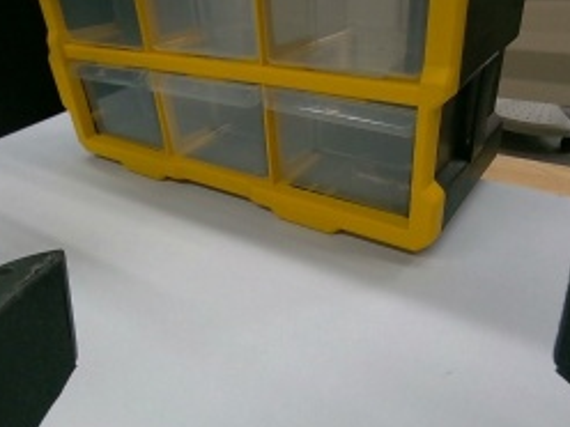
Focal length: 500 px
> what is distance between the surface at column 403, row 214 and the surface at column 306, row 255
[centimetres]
They're about 7.4 cm apart.
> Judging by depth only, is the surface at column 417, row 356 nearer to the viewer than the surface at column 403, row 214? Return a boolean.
true
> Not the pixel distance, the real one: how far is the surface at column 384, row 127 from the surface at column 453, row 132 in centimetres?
Best guess: 6.1 cm.
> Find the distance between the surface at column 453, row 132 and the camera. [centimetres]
34.6 cm or so.
